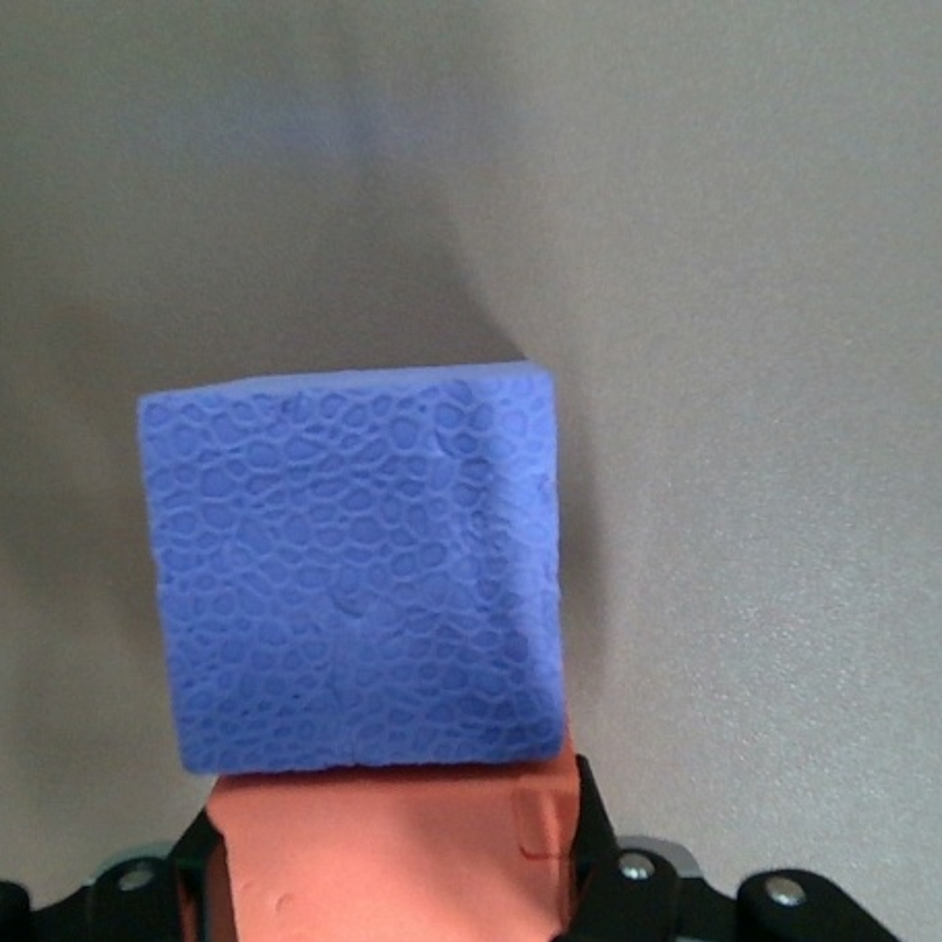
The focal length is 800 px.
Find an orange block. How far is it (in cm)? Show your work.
Position in the image: (379, 880)
Endpoints: (235, 901), (568, 862)
Size in pixels = √((568 − 235)² + (901 − 862)²) = 335 px
True size ≈ 5.3 cm
Depth = focal length × true size / size in pixels = 800 × 5.3 / 335 = 12.7 cm
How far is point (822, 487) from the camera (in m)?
0.168
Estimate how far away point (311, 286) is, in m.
0.171
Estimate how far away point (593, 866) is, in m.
0.117
